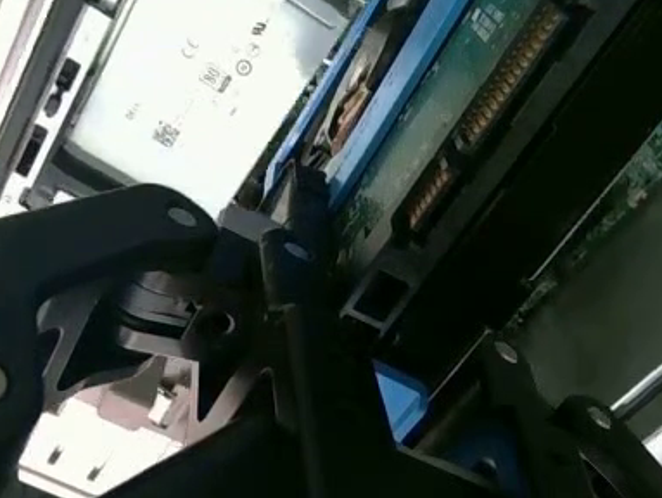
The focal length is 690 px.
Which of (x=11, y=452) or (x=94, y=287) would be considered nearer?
(x=11, y=452)

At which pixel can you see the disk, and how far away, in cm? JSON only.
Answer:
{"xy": [496, 90], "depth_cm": 10.8}

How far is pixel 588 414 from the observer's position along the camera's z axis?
4.65 inches

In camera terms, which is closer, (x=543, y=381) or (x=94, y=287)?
(x=94, y=287)

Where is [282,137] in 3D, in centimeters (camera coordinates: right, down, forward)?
(-2.2, -5.0, 31.1)

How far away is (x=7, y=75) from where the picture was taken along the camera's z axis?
452 mm

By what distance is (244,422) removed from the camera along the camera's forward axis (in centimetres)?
8.2

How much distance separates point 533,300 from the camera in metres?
0.513

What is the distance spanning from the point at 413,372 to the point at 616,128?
5.4 centimetres

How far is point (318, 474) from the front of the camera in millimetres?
70

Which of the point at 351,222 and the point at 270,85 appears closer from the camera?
the point at 351,222

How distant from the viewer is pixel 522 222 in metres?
0.113

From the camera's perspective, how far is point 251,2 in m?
0.277

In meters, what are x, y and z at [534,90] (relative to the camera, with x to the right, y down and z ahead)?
(0.031, -0.024, 0.105)

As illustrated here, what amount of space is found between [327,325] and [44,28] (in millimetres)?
229

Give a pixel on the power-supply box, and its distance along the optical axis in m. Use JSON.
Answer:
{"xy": [203, 47], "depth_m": 0.286}

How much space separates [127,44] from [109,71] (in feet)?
0.048

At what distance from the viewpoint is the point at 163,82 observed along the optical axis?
0.293 meters

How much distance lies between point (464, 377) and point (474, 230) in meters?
0.026
